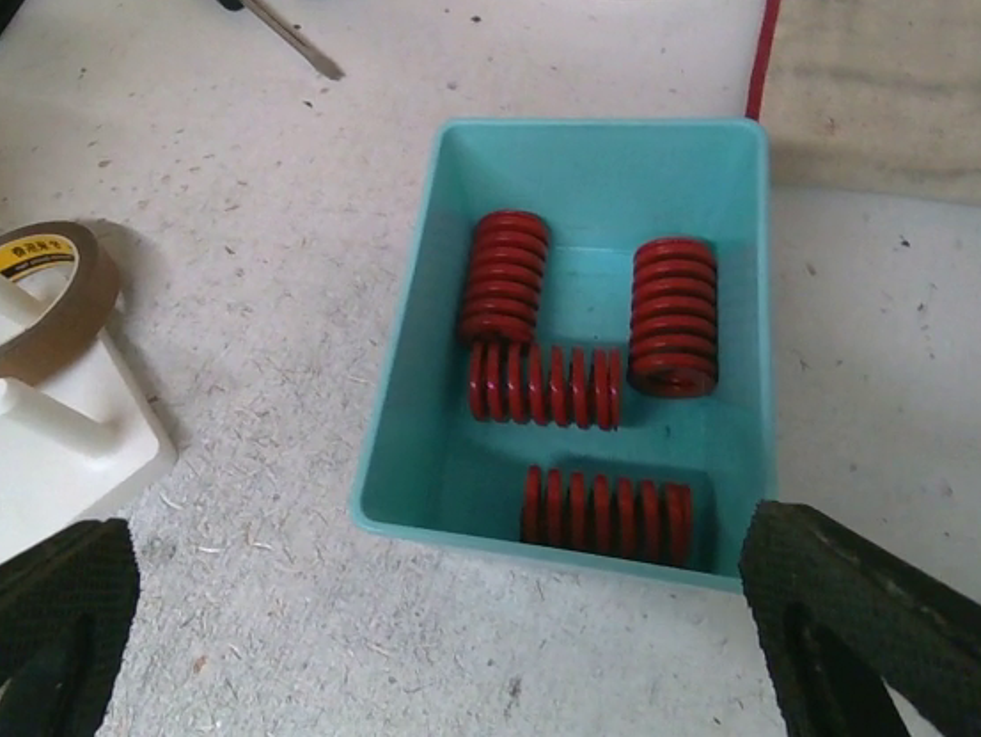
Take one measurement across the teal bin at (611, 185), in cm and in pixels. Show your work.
Physical size ≈ 10.6 cm
Edges: (401, 305), (770, 359)
Apparent size = √((770 − 401)² + (359 − 305)²) = 373 px
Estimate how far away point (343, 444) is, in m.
0.271
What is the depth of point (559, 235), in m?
0.282
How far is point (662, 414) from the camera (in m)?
0.249
